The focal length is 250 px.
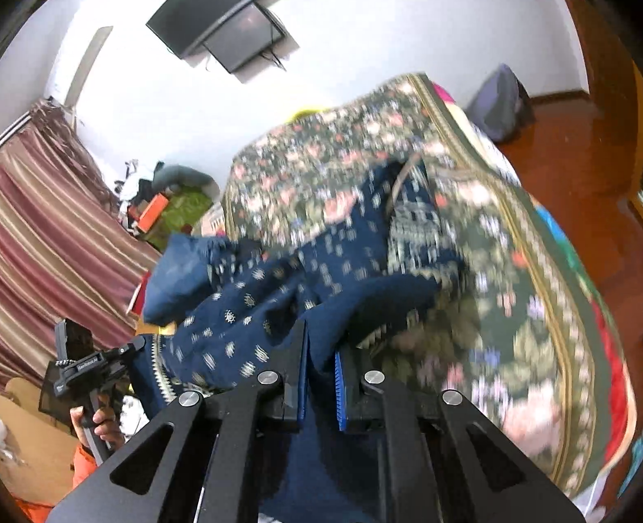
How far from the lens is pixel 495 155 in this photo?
1.613 feet

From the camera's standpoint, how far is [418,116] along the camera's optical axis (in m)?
0.56

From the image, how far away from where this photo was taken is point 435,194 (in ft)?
0.97

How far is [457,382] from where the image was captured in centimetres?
15.2

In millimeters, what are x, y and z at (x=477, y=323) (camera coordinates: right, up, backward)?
(132, -51, -179)

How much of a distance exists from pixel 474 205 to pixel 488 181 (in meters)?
0.08

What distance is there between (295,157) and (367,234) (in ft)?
1.77

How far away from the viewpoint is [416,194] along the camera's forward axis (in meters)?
0.27

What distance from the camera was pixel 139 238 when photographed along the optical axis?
62.40 inches

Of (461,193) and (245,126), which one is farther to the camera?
(245,126)

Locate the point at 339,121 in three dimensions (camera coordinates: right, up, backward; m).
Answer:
(0.054, 0.417, -0.669)

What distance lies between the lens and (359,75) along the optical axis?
1139 mm

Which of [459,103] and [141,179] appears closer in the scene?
[459,103]

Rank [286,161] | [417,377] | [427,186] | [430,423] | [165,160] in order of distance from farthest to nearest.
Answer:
[165,160]
[286,161]
[427,186]
[417,377]
[430,423]

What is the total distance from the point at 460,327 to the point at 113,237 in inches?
85.94

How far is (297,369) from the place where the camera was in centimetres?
8.5

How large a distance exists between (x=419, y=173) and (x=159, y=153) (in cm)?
200.6

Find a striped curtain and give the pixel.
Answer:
[44, 240]
